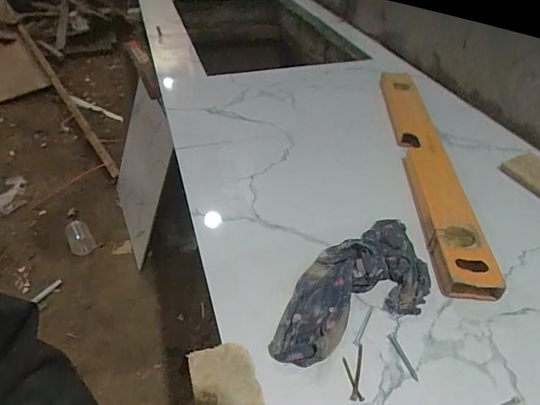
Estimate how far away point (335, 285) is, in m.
0.42
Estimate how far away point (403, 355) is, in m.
0.38
